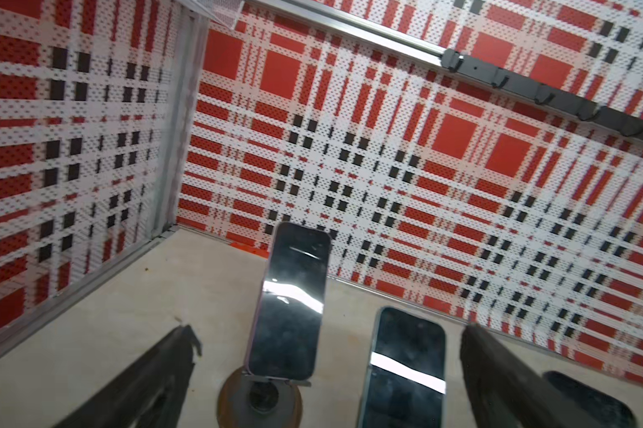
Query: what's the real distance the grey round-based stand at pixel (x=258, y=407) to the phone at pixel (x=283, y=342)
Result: 0.077 m.
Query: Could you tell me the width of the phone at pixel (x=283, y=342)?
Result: 0.069 m.
